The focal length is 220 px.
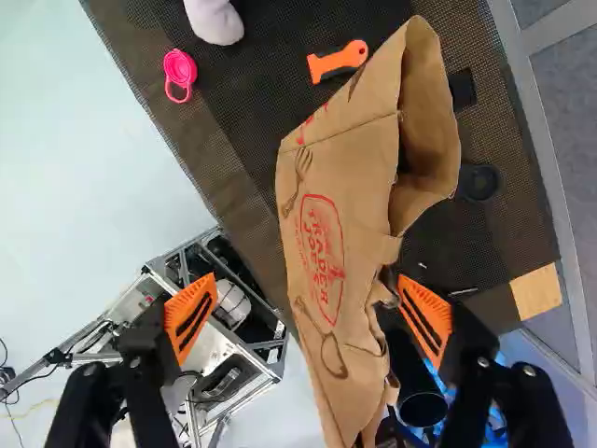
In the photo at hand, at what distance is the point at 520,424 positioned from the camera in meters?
0.087

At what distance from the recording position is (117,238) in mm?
1192

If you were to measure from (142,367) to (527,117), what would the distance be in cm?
62.9

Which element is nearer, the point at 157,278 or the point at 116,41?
the point at 116,41

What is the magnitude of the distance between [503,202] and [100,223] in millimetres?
1669

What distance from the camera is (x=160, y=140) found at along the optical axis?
104.2 cm

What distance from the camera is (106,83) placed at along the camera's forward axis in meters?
0.984

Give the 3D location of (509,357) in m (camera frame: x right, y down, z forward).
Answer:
(0.910, 0.558, 0.977)

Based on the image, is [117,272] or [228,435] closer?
[117,272]

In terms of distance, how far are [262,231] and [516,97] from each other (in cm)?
54.3

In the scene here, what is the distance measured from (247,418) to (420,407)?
5.265 feet

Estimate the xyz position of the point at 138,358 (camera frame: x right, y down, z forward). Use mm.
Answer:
(-79, 59, 102)

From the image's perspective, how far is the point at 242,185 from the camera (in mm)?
464

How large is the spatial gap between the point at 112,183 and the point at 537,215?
1.617m

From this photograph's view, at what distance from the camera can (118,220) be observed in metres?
1.164

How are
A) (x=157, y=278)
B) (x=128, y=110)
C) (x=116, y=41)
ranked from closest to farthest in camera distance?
1. (x=116, y=41)
2. (x=157, y=278)
3. (x=128, y=110)

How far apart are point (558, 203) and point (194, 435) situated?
1.126 metres

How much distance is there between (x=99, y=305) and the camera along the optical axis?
4.303 ft

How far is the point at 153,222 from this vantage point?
3.803 feet

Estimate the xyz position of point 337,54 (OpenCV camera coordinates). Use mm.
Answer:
(51, -307, 380)

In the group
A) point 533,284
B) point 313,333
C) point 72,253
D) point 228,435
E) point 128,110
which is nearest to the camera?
point 313,333

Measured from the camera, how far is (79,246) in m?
1.214
